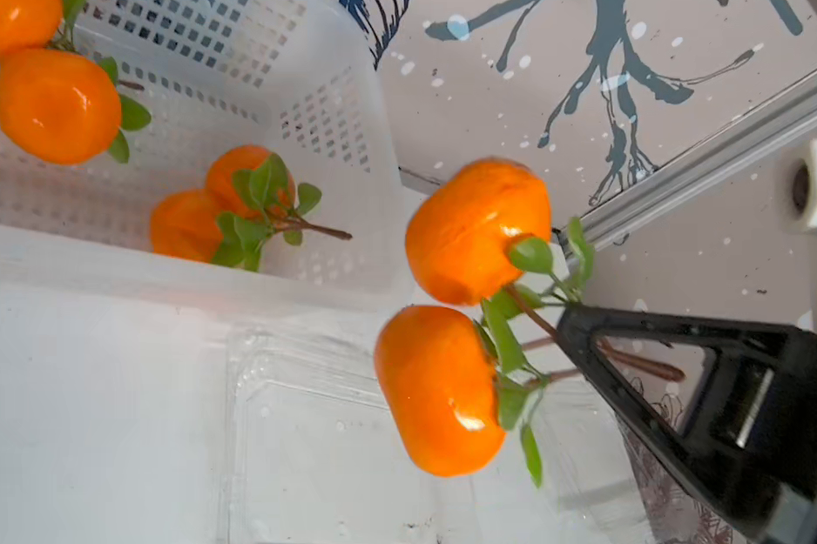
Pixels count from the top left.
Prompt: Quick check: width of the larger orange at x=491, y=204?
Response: Roughly 62mm.

